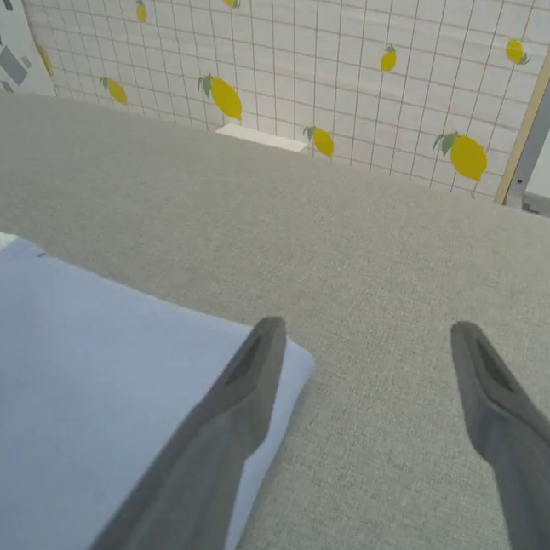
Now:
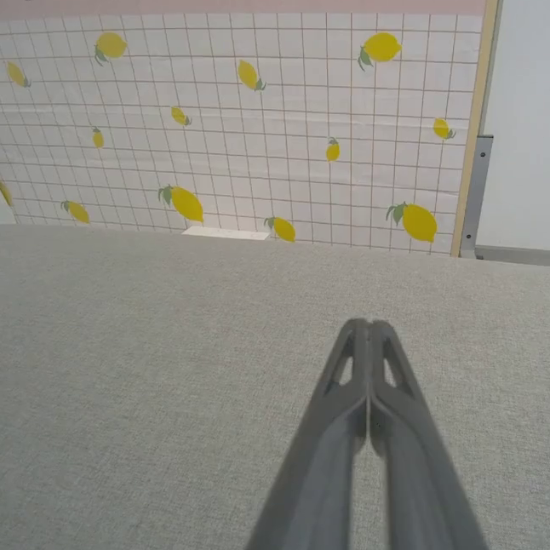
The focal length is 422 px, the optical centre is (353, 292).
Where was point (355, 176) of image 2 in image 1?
[408, 93]
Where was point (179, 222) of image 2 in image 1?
[216, 117]
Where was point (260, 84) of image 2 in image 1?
out of view
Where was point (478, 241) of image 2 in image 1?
[529, 188]
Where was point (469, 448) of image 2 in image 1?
[457, 420]
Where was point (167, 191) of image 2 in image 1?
[207, 82]
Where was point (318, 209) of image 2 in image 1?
[362, 125]
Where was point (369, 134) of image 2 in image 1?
[431, 46]
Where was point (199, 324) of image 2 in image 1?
[202, 234]
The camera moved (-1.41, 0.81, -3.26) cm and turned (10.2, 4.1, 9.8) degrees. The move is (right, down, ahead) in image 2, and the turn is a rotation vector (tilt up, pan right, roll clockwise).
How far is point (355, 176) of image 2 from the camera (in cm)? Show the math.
In image 1: (408, 93)
Lens distortion: small
Without the rotation = (408, 93) rotated by (-10.2, -4.1, -9.8) degrees = (349, 175)
Shift in x = 349 - 355 = -6 px, too small to triangulate
Depth by eye ~ 95.7 cm
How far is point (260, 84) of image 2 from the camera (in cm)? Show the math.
In image 1: out of view, so can't triangulate
Depth by eye ~ 88.9 cm
